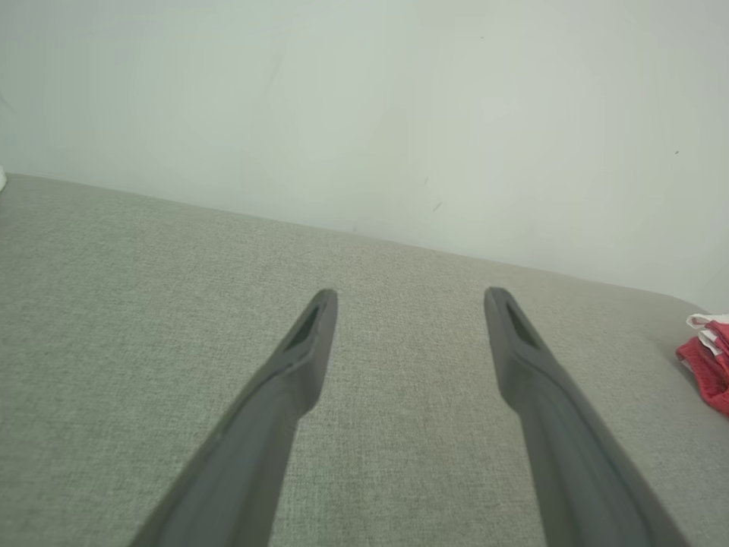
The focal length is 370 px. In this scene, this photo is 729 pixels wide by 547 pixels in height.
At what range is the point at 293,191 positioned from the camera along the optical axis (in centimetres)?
57.9

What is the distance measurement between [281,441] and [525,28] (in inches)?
23.49

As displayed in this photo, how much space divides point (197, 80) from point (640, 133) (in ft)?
2.15

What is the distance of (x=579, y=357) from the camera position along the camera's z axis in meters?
0.30

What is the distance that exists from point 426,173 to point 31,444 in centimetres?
52.4

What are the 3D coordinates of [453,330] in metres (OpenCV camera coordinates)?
(0.074, 0.046, 0.297)

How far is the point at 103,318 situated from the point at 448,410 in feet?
0.70

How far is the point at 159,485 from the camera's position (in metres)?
0.17

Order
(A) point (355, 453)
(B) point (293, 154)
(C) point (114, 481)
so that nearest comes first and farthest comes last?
(C) point (114, 481) < (A) point (355, 453) < (B) point (293, 154)

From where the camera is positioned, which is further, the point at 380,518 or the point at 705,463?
the point at 705,463

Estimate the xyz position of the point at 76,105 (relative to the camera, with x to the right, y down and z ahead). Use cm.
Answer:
(-36.1, -21.2, 51.1)

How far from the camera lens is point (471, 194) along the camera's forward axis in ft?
1.95

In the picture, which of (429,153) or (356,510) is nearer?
(356,510)

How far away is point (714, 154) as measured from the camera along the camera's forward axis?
22.71 inches

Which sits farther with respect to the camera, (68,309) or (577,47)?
(577,47)

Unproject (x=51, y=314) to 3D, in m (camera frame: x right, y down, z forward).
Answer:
(-0.179, 0.024, 0.230)

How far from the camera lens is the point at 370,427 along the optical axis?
206 mm

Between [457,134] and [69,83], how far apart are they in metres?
0.51

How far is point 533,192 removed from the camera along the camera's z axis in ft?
1.96

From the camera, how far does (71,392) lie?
192 mm

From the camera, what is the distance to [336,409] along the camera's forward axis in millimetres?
211

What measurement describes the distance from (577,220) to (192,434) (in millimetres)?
662

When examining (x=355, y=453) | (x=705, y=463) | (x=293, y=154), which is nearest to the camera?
(x=355, y=453)
